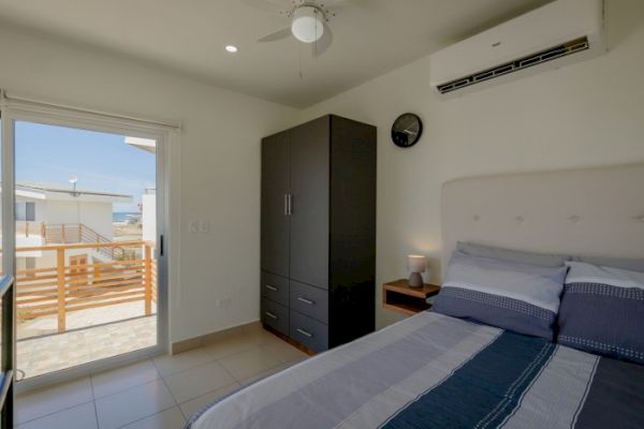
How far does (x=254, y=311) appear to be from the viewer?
128 inches

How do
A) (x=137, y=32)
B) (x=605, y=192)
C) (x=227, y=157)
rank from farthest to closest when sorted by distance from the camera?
(x=227, y=157) → (x=137, y=32) → (x=605, y=192)

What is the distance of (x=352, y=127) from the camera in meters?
2.61

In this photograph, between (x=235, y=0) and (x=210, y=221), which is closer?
(x=235, y=0)

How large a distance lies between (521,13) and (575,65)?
1.50ft

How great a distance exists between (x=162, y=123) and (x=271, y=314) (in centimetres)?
206

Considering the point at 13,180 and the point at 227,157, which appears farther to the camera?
the point at 227,157

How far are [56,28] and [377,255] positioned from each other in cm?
292

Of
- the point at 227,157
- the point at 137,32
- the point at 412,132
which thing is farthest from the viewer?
the point at 227,157

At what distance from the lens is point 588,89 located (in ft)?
5.67

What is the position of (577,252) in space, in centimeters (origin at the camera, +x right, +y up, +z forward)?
(142, -21, 168)

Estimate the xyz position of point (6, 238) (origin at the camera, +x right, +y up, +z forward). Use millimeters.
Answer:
(-2146, -165, 2057)

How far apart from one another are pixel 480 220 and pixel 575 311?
79cm

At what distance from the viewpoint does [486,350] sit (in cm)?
133

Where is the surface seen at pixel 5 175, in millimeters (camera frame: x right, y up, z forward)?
(-2143, 266, 2047)

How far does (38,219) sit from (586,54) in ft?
12.1

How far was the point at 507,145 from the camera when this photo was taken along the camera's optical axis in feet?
6.70

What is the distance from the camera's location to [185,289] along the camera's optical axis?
2.76 metres

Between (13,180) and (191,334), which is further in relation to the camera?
(191,334)

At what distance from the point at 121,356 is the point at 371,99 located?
3.11 m

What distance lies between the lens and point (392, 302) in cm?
236

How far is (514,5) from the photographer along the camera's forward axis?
1.79 meters

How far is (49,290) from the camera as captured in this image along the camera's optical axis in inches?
91.3
